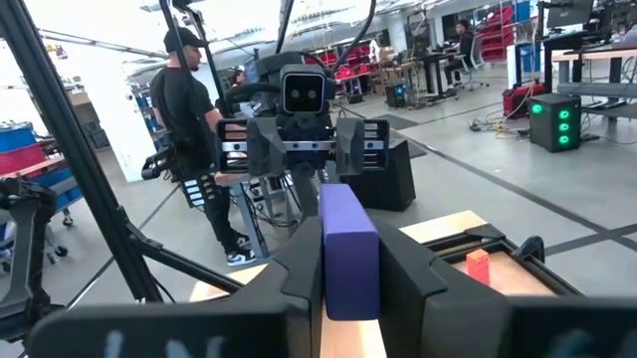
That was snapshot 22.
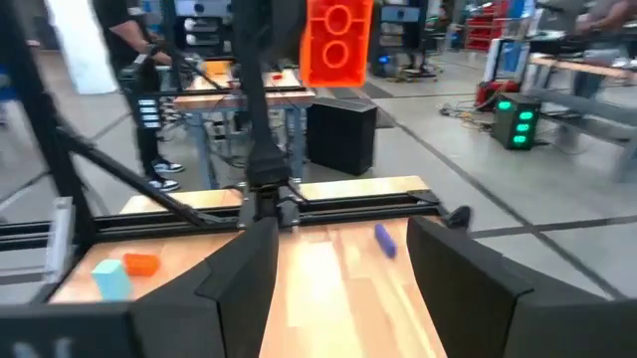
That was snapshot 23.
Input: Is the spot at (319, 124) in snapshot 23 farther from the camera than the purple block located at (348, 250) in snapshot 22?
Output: yes
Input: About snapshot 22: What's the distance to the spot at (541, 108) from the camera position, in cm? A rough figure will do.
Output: 313 cm
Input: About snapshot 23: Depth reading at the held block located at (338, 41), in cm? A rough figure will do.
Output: 17 cm
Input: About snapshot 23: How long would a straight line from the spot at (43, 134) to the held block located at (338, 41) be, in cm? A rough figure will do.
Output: 59 cm
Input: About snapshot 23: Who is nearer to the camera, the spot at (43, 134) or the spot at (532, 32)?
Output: the spot at (43, 134)
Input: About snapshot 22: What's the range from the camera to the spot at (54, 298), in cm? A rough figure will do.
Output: 262 cm
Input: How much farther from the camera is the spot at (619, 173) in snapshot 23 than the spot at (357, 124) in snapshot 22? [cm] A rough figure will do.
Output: 230 cm
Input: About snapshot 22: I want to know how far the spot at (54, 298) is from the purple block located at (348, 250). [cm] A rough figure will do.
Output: 348 cm
